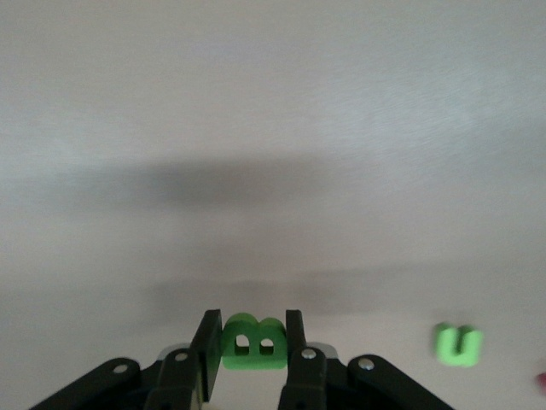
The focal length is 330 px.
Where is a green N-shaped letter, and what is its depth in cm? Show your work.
Location: (457, 345)
Edges: (435, 343), (480, 348)
Span in the image = sqrt((480 - 435)^2 + (348 - 343)^2) = 45 px
Real span ≈ 2.6 cm
Distance = focal length * real span / span in the image = 330 * 2.6 / 45 = 19.1 cm
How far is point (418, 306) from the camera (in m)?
0.205
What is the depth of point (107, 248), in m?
0.213
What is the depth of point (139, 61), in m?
0.194
